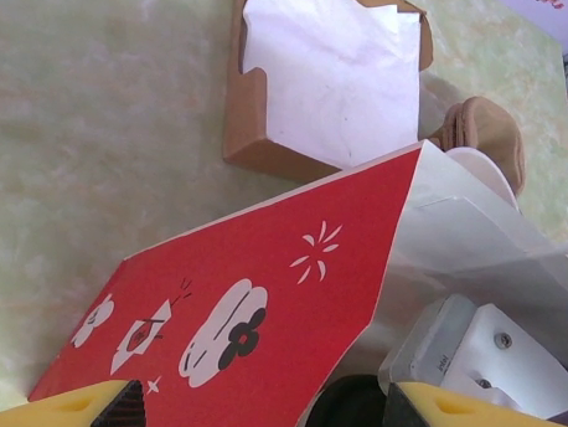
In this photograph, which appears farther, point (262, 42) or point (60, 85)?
point (262, 42)

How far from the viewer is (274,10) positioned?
43.3cm

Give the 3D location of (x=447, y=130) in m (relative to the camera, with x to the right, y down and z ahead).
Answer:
(0.174, -0.088, 0.531)

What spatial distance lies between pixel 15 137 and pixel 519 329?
0.312 metres

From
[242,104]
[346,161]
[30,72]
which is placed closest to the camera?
[30,72]

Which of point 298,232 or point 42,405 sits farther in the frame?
point 298,232

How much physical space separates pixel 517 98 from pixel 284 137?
0.474m

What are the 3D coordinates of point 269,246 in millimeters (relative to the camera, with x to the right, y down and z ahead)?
(-5, 11, 158)

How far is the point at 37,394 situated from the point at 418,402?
0.270 metres

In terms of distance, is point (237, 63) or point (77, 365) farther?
point (237, 63)

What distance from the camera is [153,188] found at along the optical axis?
0.367m

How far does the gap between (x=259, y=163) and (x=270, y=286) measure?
27.8 centimetres

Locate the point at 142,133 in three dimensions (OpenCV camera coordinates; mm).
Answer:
(-109, -61, 370)

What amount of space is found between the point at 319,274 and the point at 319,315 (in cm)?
1.3

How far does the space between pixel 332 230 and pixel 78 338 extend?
214 mm

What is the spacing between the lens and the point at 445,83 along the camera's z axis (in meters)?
0.626

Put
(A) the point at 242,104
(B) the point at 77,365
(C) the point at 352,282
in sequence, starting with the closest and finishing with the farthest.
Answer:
(C) the point at 352,282 → (B) the point at 77,365 → (A) the point at 242,104

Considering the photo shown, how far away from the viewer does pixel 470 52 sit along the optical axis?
2.220ft

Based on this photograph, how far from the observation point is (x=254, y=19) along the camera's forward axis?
413mm

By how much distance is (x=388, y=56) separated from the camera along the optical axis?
0.516m

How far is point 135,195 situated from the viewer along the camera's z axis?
1.173ft

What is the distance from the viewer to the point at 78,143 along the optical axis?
13.39 inches

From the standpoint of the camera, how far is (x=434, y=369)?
156 millimetres
